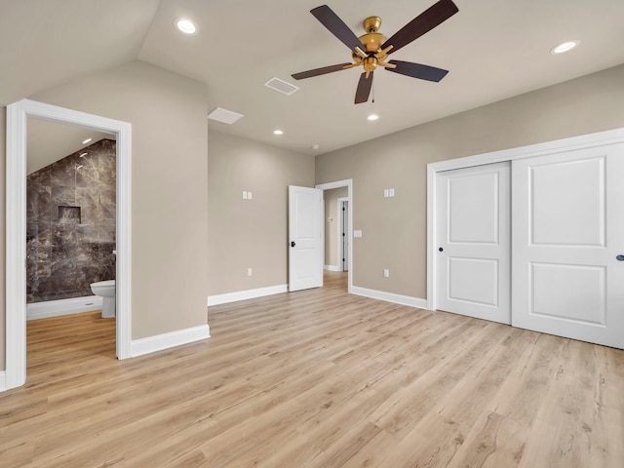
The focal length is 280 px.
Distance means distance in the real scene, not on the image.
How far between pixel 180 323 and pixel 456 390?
8.45 ft

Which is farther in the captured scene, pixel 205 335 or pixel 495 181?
pixel 495 181

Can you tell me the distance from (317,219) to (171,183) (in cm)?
335

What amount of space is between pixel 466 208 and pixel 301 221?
289 centimetres

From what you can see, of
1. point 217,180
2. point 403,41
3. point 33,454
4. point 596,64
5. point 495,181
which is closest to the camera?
point 33,454

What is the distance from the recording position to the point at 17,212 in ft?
6.70

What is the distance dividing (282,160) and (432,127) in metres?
2.66

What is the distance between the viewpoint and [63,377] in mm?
2182

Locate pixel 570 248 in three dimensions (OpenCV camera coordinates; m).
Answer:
(2.79, 0.15, 2.97)

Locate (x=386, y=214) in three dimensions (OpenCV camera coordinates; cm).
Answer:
(126, -34, 466)

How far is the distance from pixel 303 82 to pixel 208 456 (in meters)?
3.22

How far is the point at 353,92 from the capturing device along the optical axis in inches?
126

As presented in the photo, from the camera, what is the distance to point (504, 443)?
5.02ft

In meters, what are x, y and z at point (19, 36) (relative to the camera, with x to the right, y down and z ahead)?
(-1.51, -1.02, 1.43)

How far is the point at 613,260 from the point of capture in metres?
2.75

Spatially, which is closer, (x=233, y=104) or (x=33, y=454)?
(x=33, y=454)

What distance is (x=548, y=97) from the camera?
310cm

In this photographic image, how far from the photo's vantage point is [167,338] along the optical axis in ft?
9.05

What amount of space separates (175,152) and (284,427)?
103 inches

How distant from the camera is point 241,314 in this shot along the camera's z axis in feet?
12.8

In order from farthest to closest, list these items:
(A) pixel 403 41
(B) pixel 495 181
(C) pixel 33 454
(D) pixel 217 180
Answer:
(D) pixel 217 180
(B) pixel 495 181
(A) pixel 403 41
(C) pixel 33 454

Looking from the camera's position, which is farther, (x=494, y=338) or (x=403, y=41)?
(x=494, y=338)

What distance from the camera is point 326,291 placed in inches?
214
